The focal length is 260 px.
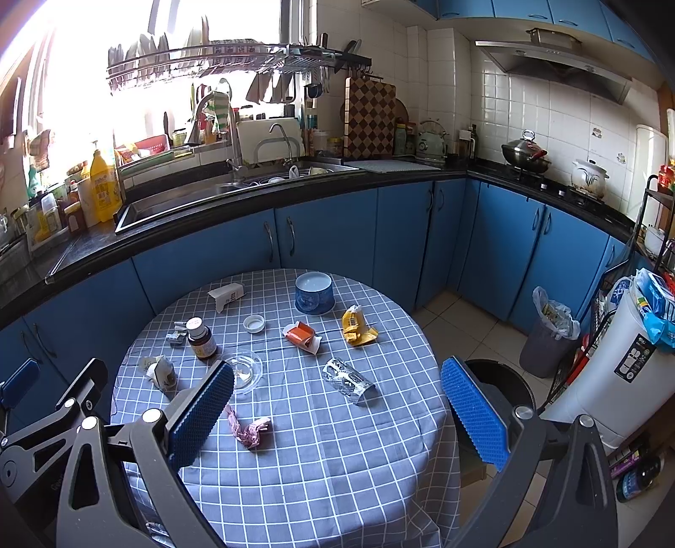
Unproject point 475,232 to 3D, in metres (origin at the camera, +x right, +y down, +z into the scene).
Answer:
(0.756, -0.293, 1.251)

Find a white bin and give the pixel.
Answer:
(608, 380)

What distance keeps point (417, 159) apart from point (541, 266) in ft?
3.04

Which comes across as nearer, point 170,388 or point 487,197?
point 170,388

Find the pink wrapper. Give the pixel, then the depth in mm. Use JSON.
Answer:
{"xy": [250, 438], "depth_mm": 274}

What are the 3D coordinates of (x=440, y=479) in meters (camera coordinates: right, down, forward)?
(0.143, 0.267, 0.266)

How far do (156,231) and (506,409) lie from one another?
609mm

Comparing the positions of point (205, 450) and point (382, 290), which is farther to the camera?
point (382, 290)

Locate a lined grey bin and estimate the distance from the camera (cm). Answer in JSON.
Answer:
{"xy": [549, 337], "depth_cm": 84.9}

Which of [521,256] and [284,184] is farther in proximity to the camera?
[521,256]

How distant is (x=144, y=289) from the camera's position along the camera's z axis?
480mm

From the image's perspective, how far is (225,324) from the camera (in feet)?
1.54

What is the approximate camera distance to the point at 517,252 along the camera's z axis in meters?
1.08

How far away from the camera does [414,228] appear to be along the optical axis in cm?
103.9

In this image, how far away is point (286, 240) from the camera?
0.68 meters

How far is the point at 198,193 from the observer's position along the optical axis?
33.79 inches

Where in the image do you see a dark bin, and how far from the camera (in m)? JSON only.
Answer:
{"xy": [502, 380], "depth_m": 0.446}

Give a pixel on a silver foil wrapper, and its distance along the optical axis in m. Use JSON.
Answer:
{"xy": [348, 382], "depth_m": 0.345}

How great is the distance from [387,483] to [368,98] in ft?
4.50

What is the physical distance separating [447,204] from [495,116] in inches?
36.73

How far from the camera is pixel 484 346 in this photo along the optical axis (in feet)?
3.83

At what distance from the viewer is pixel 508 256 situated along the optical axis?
1.13m
